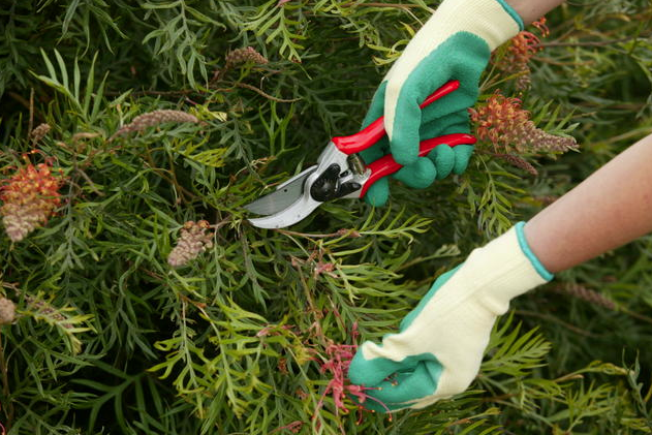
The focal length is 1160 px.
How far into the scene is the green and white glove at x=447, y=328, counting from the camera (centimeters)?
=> I'd say 89.1 centimeters.
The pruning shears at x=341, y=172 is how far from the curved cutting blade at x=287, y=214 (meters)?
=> Around 0.057 meters.
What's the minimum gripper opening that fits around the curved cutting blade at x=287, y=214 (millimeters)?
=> Probably around 15 millimeters.
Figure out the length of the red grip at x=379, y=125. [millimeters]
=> Looks like 116 millimeters.
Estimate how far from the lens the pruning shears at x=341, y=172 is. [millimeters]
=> 975 millimeters from the camera.
